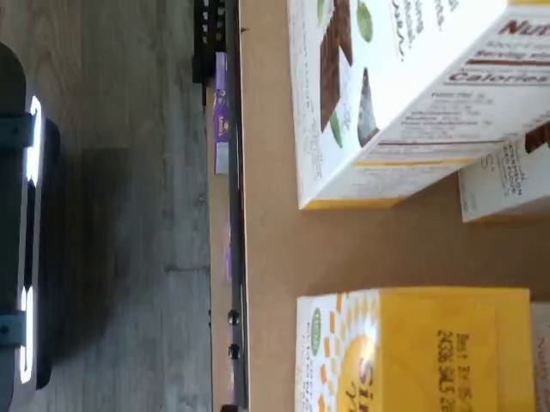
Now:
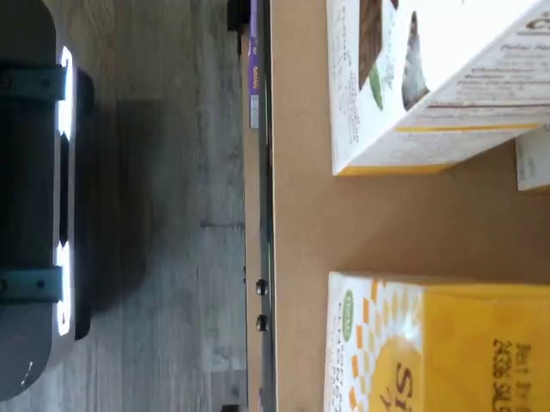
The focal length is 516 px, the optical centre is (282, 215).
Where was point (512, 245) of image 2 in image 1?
[460, 271]
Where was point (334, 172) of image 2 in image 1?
[300, 207]
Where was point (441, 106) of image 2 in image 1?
[389, 143]
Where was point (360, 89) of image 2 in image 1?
[322, 132]
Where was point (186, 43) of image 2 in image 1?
[152, 94]
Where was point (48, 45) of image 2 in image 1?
[18, 95]
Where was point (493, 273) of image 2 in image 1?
hidden
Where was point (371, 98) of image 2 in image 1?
[332, 138]
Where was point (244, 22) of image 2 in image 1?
[209, 76]
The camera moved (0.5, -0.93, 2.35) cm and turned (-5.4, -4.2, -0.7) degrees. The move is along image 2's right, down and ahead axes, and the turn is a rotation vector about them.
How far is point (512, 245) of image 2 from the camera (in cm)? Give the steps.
In image 1: (460, 271)
Lens distortion: small
With the camera's turn undone = (460, 271) rotated by (5.4, 4.2, 0.7) degrees = (502, 225)
Disparity in y = 225 - 245 = -20 px
Pixels from centre = 225 - 215 = 10 px
Depth = (focal length · move down - pixels from centre · move ahead) / disparity = (516 · (-0.93) - 10 · 2.35) / (-20) = (-479.88 - 23.5) / (-20) = -503.38 / (-20) = 25.2 cm
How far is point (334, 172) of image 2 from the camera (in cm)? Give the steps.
In image 1: (300, 207)
Lens distortion: small
With the camera's turn undone = (300, 207) rotated by (5.4, 4.2, 0.7) degrees = (339, 158)
Disparity in y = 158 - 172 = -14 px
Pixels from centre = 158 - 215 = -57 px
Depth = (focal length · move down - pixels from centre · move ahead) / disparity = (516 · (-0.93) - (-57) · 2.35) / (-14) = (-479.88 - (-133.95)) / (-14) = -345.93 / (-14) = 24.7 cm
